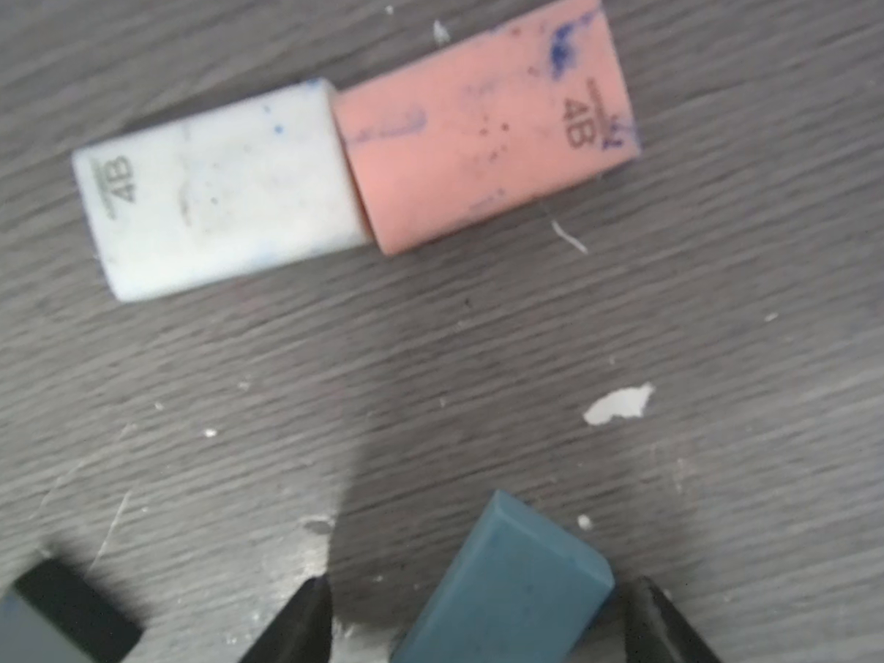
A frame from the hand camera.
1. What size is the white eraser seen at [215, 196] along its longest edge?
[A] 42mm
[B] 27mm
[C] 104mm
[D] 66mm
[A] 42mm
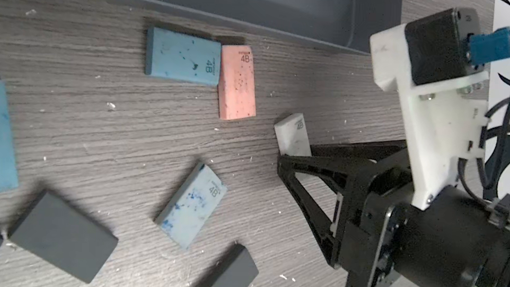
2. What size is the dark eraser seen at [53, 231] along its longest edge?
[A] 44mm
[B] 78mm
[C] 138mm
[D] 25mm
[A] 44mm
